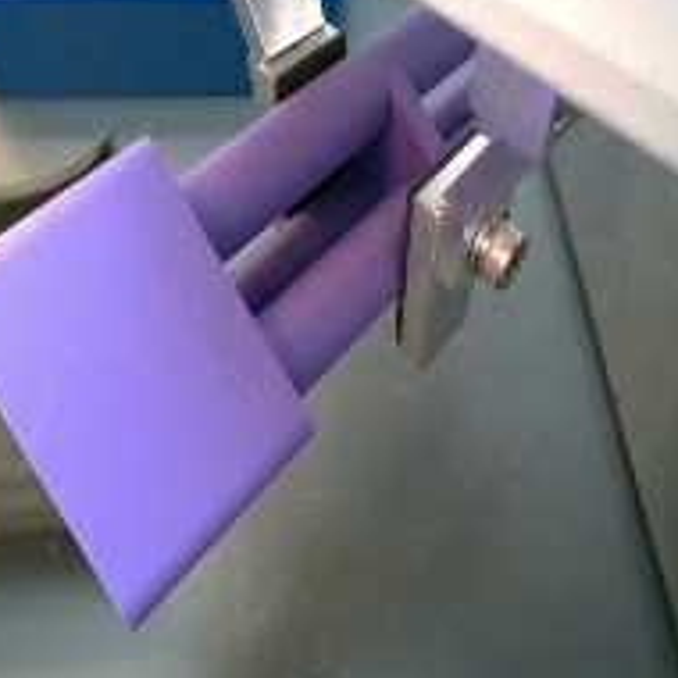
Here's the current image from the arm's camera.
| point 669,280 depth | 23 cm |
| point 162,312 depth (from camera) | 10 cm |
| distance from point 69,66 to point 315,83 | 28 cm |
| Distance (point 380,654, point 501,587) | 5 cm |
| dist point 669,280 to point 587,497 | 8 cm |
